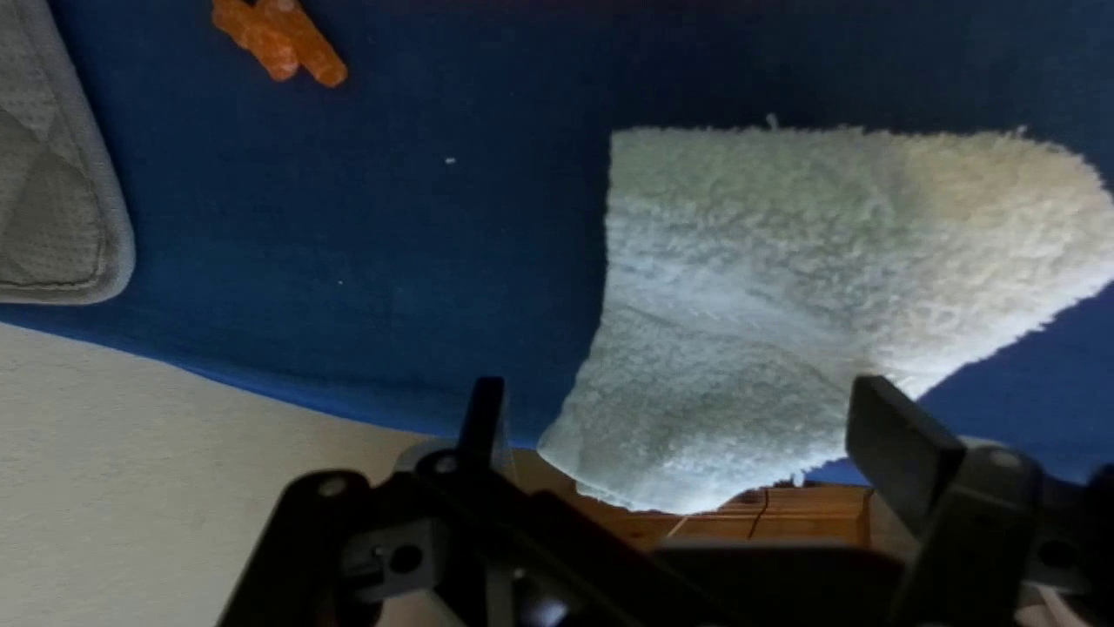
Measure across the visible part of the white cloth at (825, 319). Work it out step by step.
Actual span ≈ 8.8 cm
Edges: (825, 129), (825, 463)
Span in pixels = 463 - 129 = 334 px
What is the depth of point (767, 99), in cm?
16.9
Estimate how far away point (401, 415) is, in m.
0.250
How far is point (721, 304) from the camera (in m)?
0.163
